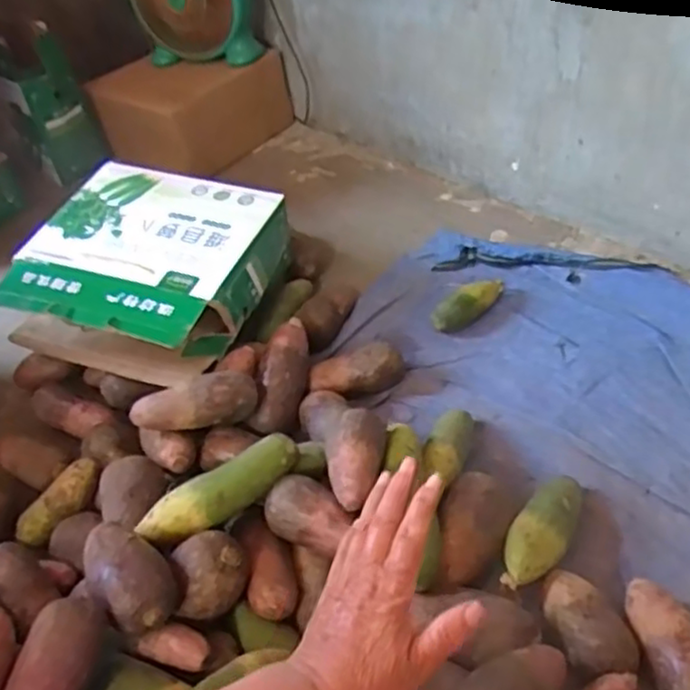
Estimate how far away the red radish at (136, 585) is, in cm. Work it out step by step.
Endpoints: (90, 531), (166, 620)
Actual size ≈ 12.7 cm
Size in pixels = √((166 - 90)² + (620 - 531)²) = 117 px
Focal length ≈ 710 px
Distance from the camera = focal length · actual size / size in pixels = 710 · 12.7 / 117 = 77.1 cm
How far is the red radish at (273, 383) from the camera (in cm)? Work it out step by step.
Endpoints: (294, 317), (270, 433)
Actual size ≈ 17.8 cm
Size in pixels = √((294 - 270)² + (433 - 317)²) = 118 px
Distance from the camera = focal length · actual size / size in pixels = 710 · 17.8 / 118 = 107.1 cm
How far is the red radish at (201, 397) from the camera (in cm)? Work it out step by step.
Endpoints: (129, 413), (258, 394)
Actual size ≈ 18.1 cm
Size in pixels = √((258 - 129)² + (413 - 394)²) = 130 px
Distance from the camera = focal length · actual size / size in pixels = 710 · 18.1 / 130 = 98.9 cm
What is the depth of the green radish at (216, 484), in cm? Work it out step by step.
Endpoints: (139, 535), (297, 446)
Actual size ≈ 21.8 cm
Size in pixels = √((297 - 139)² + (535 - 446)²) = 181 px
Distance from the camera = focal length · actual size / size in pixels = 710 · 21.8 / 181 = 85.5 cm
